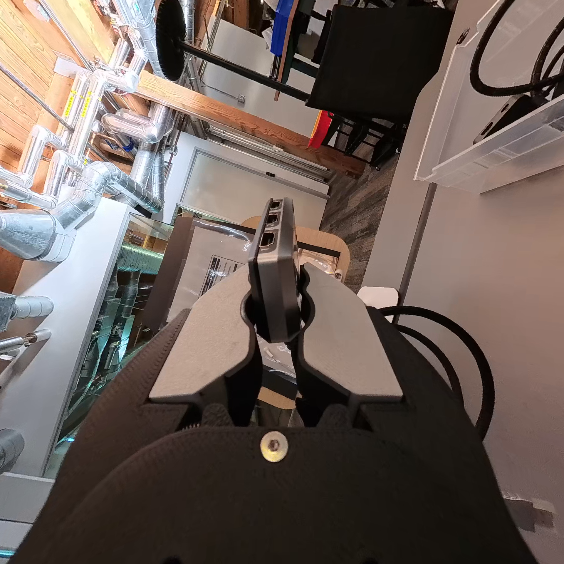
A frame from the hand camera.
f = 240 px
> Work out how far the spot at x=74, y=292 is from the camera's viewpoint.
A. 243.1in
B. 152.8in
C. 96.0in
C
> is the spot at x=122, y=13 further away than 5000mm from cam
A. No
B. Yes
A
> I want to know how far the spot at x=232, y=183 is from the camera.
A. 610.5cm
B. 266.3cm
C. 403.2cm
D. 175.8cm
C
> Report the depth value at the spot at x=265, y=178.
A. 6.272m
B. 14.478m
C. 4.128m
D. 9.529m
C
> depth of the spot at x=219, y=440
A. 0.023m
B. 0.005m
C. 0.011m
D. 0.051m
D
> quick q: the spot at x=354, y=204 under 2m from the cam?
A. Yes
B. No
B
